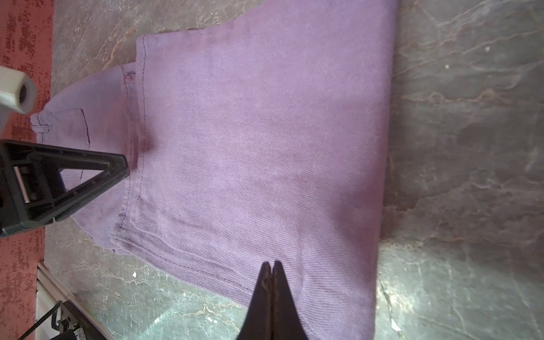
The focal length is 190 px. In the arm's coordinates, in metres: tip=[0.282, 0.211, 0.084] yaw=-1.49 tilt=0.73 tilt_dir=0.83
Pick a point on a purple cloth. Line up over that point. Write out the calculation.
Purple cloth: pixel (244, 114)
Where the gripper would land: (302, 243)
Error right in the picture ≈ -0.045 m
Error up in the picture ≈ 0.093 m
Picture right, in the arm's axes = (cos(yaw), sin(yaw)) = (cos(-1.49), sin(-1.49)) = (0.081, -0.997)
Picture up, in the arm's axes = (-sin(yaw), cos(yaw)) = (0.997, 0.081)
Move = error right * picture right + error up * picture up = -0.045 * (0.081, -0.997) + 0.093 * (0.997, 0.081) = (0.089, 0.052) m
Goal = tip + move = (0.282, 0.211) + (0.089, 0.052) = (0.371, 0.263) m
Length of the move = sqrt(0.089^2 + 0.052^2) = 0.103 m
Already lined up (within 0.02 m)? 0.103 >= 0.02, so no
